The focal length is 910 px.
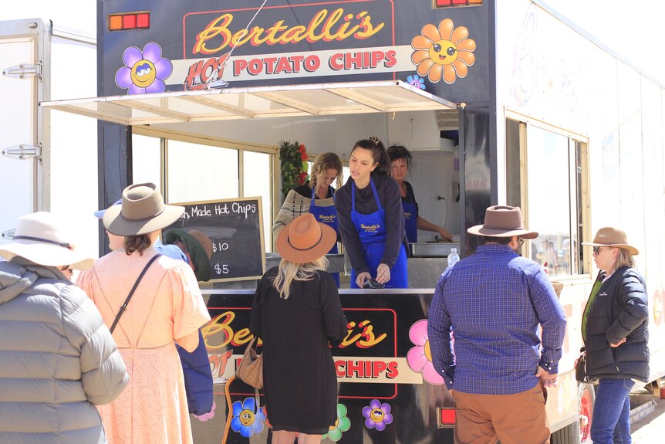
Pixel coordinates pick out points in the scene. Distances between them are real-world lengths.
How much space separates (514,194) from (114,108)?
2613 millimetres

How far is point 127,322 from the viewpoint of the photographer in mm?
3924

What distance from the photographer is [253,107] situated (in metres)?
5.71

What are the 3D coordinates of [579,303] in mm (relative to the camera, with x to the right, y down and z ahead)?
(1767, 584, 6531)

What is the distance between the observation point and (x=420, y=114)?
870 centimetres

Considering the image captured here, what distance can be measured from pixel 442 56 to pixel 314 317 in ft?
5.84

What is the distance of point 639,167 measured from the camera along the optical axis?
812cm

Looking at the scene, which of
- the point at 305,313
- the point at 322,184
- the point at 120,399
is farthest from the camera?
the point at 322,184

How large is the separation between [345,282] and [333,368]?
2989 mm

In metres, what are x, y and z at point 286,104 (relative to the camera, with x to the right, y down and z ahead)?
(-0.28, -0.71, 5.50)

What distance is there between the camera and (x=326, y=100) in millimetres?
5438

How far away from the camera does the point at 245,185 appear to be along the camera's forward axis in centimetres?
798

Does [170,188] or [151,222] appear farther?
[170,188]

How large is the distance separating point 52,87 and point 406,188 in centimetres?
294

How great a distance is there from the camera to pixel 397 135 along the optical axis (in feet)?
29.3

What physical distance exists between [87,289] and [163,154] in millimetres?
3153

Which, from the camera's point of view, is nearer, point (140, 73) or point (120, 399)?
point (120, 399)

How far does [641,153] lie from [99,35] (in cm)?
483

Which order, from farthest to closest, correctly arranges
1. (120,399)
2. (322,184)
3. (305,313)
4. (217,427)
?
(322,184), (217,427), (305,313), (120,399)

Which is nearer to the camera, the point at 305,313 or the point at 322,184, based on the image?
the point at 305,313

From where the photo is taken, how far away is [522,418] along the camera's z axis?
171 inches

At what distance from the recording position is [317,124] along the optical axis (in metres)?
8.64

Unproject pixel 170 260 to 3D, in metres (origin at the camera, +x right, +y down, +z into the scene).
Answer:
(-0.71, 0.17, 4.00)
